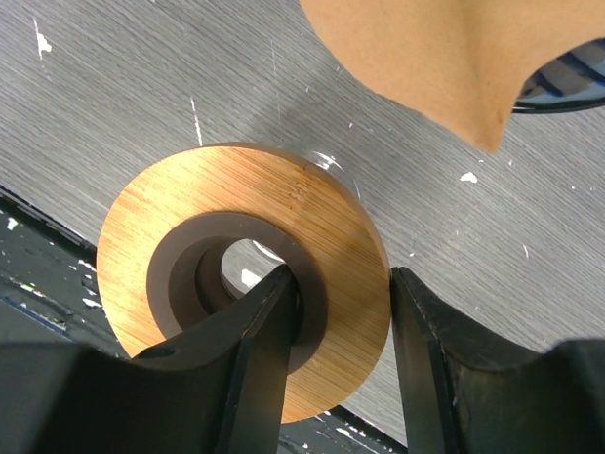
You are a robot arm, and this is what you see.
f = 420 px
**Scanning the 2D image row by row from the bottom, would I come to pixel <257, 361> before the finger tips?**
Yes.

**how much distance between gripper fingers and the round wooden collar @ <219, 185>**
I'd put it at 2.0 inches.

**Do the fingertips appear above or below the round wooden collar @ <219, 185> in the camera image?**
The fingertips appear below the round wooden collar @ <219, 185> in the camera image.

